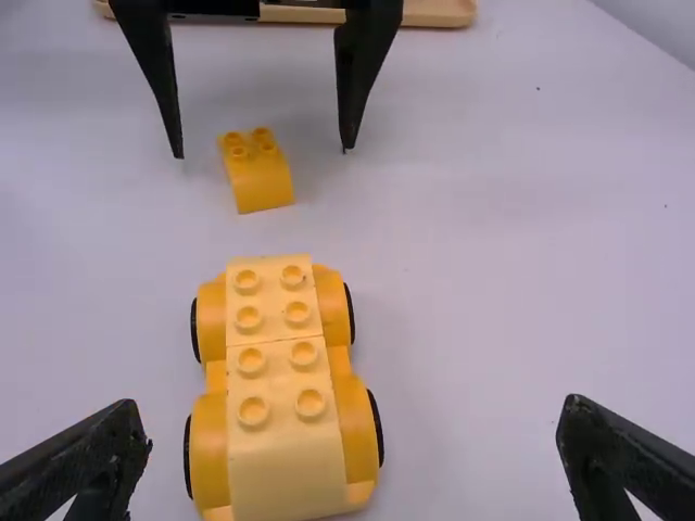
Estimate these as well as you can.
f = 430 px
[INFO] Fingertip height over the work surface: 6.7 centimetres.
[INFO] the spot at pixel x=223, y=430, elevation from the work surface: 3.7 centimetres.
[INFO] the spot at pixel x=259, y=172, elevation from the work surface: 2.1 centimetres.
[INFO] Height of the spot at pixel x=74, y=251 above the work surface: 0.0 centimetres.
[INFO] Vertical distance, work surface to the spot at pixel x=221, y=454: 3.5 centimetres.
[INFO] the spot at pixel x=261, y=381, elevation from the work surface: 3.9 centimetres.
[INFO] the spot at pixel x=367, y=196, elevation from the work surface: 0.0 centimetres.
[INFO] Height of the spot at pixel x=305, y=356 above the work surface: 4.0 centimetres.
